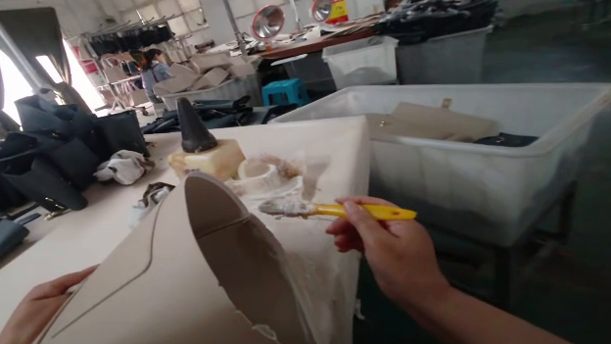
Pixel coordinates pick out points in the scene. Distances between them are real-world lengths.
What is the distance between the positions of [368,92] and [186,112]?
1050mm

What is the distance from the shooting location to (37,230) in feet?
1.776

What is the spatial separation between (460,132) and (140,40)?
758.5 centimetres

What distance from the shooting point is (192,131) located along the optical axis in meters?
0.531

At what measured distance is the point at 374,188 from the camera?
1101mm

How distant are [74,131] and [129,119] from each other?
0.573 feet

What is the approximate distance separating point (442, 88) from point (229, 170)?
3.200 feet

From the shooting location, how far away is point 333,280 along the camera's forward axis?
407 mm

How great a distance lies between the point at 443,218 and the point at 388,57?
2087mm

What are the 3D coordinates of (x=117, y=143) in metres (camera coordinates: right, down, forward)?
(-0.516, -0.094, 0.771)

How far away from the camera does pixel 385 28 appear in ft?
9.888

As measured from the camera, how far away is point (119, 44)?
18.038 feet

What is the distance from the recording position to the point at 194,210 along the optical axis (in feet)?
1.325

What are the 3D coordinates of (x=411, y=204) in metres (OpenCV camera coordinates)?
(0.270, 0.111, 1.050)

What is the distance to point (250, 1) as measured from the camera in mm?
7074

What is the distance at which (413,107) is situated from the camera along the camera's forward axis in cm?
130.6

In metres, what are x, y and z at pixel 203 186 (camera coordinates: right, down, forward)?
(-0.132, 0.028, 0.404)
